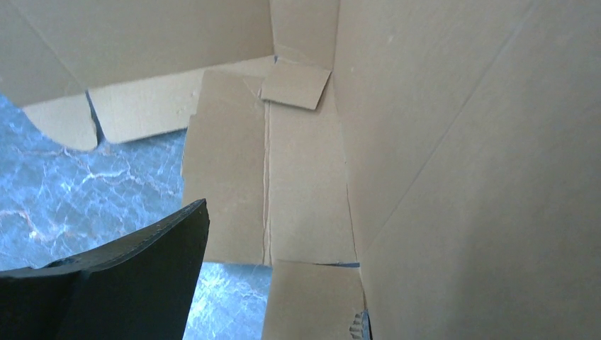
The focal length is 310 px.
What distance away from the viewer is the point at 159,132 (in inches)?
11.07

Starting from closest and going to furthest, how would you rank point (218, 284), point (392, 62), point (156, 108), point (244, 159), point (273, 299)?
point (392, 62)
point (273, 299)
point (218, 284)
point (244, 159)
point (156, 108)

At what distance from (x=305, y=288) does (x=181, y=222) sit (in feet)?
0.409

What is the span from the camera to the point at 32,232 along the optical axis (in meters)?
0.265

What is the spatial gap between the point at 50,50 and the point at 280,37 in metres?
0.191

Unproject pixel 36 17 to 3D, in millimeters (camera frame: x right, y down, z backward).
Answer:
(-199, -116, -230)

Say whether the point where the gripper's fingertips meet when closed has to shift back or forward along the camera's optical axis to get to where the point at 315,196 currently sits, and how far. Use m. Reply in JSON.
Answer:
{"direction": "forward", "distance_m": 0.093}

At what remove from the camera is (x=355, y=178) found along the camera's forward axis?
0.224m

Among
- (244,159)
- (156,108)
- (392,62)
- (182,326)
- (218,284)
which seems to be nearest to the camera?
(182,326)

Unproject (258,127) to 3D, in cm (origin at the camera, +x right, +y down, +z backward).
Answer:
(-3.6, -3.8, -27.1)

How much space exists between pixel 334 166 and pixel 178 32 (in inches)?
6.95

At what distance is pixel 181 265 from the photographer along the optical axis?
11.3 cm

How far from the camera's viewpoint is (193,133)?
259mm

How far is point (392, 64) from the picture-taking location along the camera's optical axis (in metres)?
0.156

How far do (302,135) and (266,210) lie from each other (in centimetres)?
7.2

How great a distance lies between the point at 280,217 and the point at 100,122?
19.2cm

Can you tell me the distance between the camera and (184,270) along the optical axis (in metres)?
0.116

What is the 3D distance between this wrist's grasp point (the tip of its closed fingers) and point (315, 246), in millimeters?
87

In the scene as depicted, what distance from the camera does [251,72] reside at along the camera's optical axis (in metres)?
0.298

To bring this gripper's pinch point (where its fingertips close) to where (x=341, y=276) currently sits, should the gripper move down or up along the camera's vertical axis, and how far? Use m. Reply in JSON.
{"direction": "down", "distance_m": 0.057}

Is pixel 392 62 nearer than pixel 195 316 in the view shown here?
Yes

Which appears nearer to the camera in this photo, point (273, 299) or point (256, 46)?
point (273, 299)

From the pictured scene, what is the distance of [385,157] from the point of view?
0.168m

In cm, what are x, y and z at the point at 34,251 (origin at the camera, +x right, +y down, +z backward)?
(-22.5, 6.8, -25.8)

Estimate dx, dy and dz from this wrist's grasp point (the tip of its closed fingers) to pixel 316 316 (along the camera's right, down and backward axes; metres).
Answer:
(0.013, 0.079, -0.051)

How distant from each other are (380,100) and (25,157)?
339mm

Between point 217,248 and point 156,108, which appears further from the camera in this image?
point 156,108
